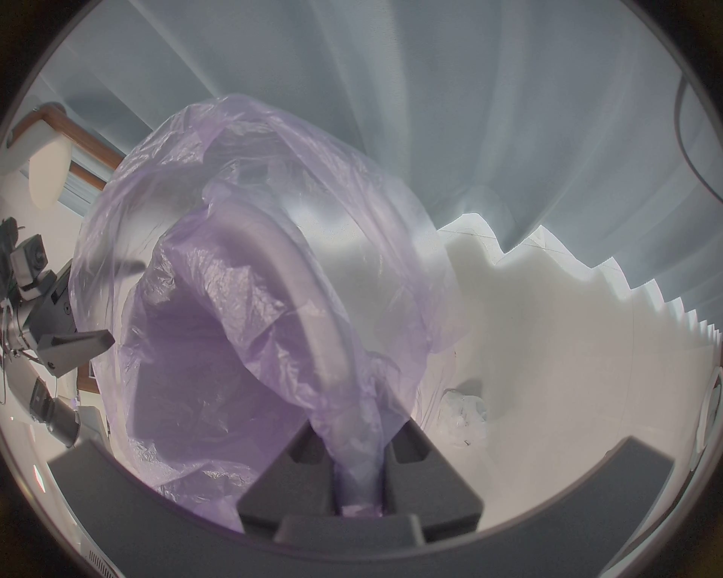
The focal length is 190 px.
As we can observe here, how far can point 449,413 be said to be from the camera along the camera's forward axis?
0.30 m

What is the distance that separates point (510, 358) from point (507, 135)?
0.39 m

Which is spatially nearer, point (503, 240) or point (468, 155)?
point (468, 155)

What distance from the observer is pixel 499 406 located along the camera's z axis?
292 millimetres

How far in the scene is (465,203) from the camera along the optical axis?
36.1 cm

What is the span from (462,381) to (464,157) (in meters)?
0.40

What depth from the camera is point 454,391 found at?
33.0 centimetres

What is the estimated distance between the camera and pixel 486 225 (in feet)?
1.33

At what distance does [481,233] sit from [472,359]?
292 mm

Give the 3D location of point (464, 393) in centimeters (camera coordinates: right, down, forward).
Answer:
(20.1, 20.2, 32.6)

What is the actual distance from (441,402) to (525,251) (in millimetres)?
378

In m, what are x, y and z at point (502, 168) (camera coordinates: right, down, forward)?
(0.231, -0.199, 0.244)

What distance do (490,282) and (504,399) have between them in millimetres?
241

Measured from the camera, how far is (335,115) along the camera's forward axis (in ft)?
0.76

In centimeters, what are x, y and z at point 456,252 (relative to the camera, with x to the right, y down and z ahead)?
(22.1, -8.6, 42.0)

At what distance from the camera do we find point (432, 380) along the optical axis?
1.151ft

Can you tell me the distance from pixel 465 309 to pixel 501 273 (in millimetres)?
117

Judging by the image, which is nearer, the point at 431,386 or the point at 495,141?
the point at 495,141

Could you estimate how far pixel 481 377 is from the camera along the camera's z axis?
326mm

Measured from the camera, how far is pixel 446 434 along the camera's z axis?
291mm

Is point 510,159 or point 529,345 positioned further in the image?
point 529,345
